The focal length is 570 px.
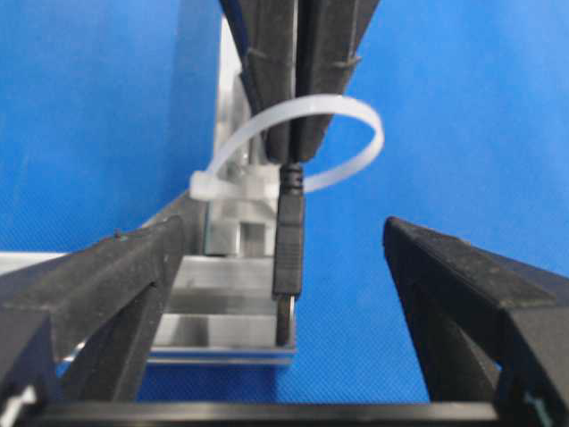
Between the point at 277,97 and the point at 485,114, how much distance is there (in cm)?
14.0

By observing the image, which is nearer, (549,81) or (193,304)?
(193,304)

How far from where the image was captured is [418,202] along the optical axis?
0.745 feet

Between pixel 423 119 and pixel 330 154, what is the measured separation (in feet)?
0.148

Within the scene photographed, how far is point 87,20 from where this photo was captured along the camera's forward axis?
255 mm

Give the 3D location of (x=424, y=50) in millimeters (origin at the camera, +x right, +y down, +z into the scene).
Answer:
(64, -75, 261)

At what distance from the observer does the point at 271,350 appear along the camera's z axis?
0.558ft

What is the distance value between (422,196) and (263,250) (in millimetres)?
79

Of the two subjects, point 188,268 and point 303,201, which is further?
point 188,268

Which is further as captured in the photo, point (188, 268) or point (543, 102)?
point (543, 102)

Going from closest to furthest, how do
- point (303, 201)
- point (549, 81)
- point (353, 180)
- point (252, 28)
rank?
point (252, 28), point (303, 201), point (353, 180), point (549, 81)

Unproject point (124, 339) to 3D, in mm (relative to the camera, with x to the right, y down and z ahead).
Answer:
(-35, 27, 123)

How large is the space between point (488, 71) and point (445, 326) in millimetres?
170

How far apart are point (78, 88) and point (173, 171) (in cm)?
5.8

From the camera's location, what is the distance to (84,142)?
0.229 m

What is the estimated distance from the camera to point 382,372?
19.8 centimetres

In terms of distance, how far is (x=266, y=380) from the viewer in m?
0.194

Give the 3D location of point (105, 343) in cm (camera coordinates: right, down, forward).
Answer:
(-3.8, 2.8, 12.1)

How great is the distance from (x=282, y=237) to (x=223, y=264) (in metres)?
0.041

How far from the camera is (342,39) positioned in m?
0.135

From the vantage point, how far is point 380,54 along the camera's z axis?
0.258 m

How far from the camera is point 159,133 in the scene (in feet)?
0.764

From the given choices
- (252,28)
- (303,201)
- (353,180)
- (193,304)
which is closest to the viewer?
(252,28)
